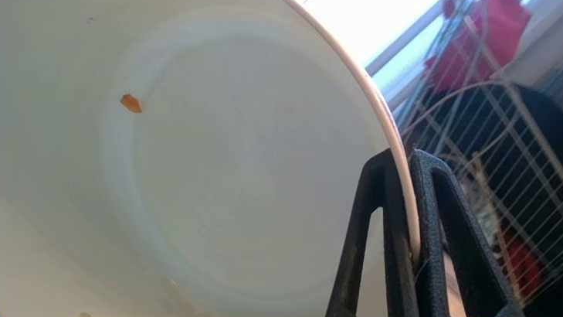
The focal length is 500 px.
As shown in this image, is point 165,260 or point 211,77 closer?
point 211,77

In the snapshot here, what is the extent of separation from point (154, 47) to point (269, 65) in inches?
1.52

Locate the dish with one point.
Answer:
[180,158]

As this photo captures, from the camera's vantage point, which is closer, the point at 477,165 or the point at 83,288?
the point at 83,288

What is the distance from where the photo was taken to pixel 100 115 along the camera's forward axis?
0.185 m

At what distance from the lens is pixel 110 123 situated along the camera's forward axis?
187mm

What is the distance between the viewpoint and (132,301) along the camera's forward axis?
0.195 metres

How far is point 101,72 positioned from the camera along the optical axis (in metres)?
0.175

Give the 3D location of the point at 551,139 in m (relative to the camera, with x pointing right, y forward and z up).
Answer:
(0.649, 1.113, 0.048)

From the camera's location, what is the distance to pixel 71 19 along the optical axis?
0.520 feet

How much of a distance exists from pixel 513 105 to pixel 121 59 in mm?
1072

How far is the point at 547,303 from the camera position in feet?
3.922

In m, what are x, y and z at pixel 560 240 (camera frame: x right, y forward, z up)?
(0.710, 1.162, -0.210)

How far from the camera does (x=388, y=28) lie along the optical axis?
163.3cm

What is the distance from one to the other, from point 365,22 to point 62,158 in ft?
5.194

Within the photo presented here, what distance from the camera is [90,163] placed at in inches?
7.56

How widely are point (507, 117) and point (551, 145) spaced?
0.147 metres
